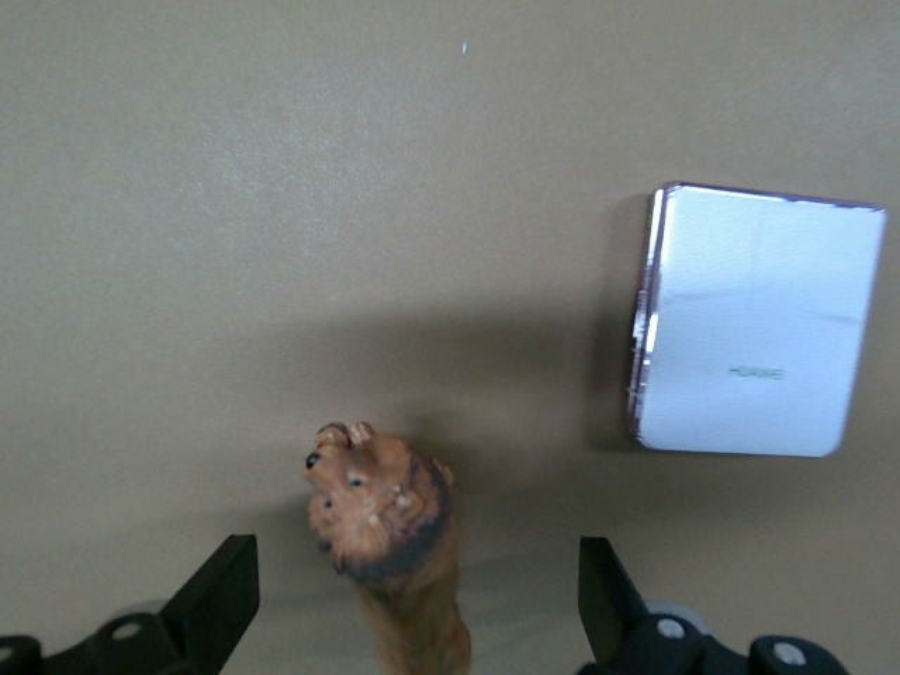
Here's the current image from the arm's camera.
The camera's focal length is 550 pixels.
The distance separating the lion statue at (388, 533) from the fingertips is 4.7 cm.
